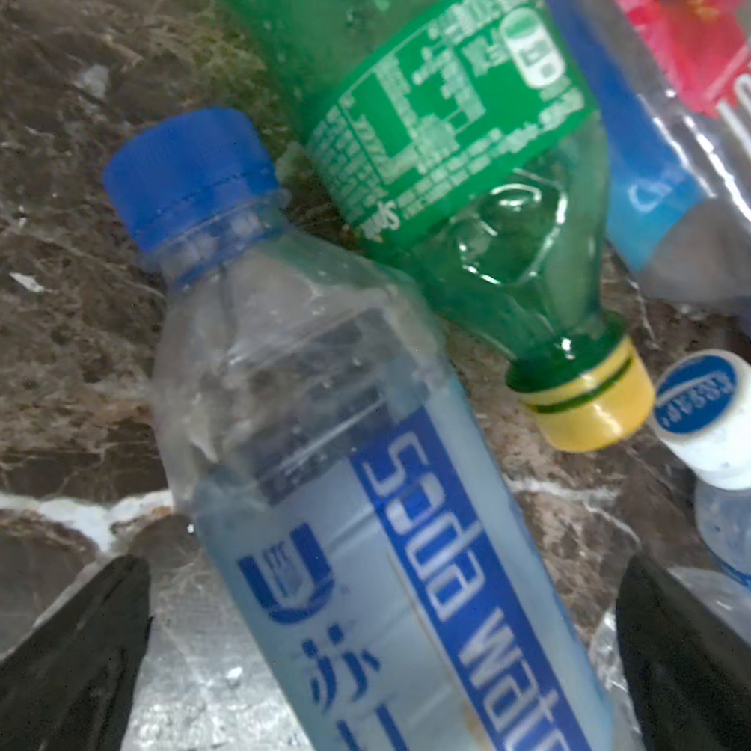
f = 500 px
### Does moving the Fiji bottle at (x=702, y=86) to the image centre require increasing its x-coordinate?
no

### A box must be placed so both the Fiji bottle at (x=702, y=86) and the green bottle at (x=405, y=70) are to its left in the image. Which one should it sit just beside, the green bottle at (x=405, y=70) or the Fiji bottle at (x=702, y=86)?
the Fiji bottle

